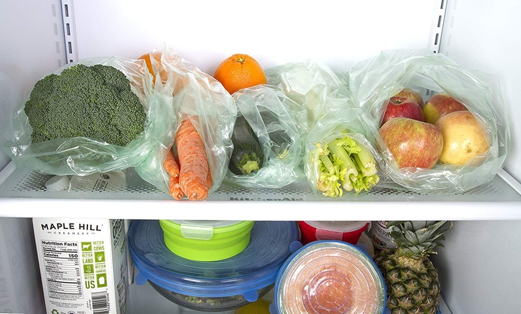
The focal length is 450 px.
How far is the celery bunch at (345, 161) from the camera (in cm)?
71.9
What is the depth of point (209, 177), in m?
0.701
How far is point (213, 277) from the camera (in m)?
0.888
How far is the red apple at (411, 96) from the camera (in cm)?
88.1
